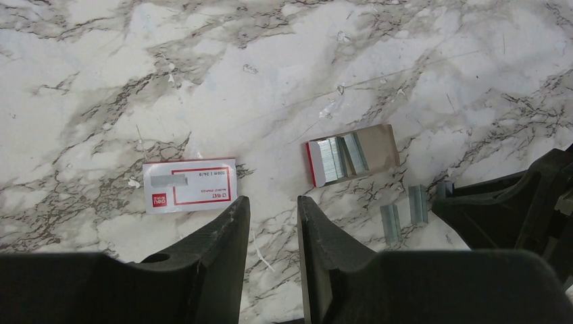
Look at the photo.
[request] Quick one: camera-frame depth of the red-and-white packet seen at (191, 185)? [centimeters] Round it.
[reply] I'd estimate 22 cm.
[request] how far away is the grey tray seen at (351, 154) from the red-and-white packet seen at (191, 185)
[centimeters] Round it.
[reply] It's about 13 cm.
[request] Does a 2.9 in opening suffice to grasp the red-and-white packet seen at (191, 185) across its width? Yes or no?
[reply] yes
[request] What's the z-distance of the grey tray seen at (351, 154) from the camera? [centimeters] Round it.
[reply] Looks like 25 cm.
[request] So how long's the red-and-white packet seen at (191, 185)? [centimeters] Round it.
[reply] Best guess, 7 cm.
